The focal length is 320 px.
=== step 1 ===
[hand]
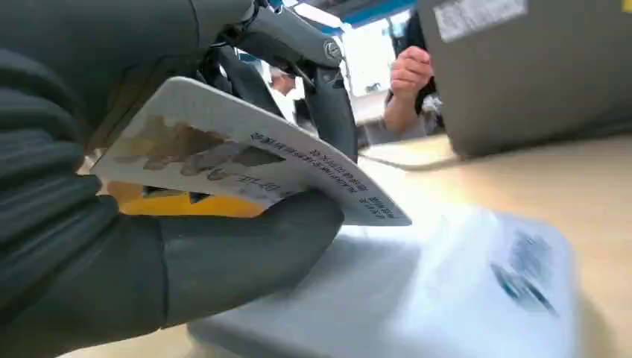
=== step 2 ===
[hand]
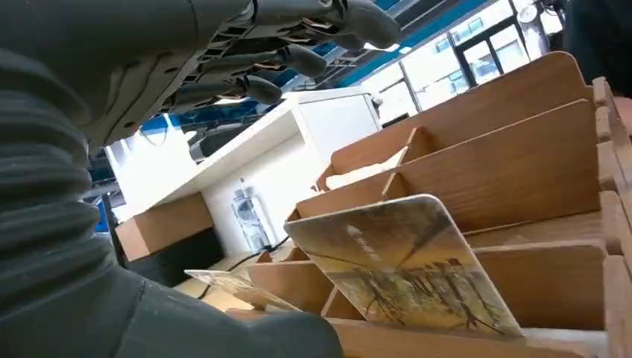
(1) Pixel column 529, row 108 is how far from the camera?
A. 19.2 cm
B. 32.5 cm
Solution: A
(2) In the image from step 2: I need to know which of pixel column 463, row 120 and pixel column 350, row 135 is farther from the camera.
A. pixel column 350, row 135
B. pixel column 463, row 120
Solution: A
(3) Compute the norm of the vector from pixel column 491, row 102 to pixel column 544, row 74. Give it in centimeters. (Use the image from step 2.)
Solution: 3.1 cm.
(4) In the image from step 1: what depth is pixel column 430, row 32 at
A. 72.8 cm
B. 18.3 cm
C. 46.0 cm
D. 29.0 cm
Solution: D
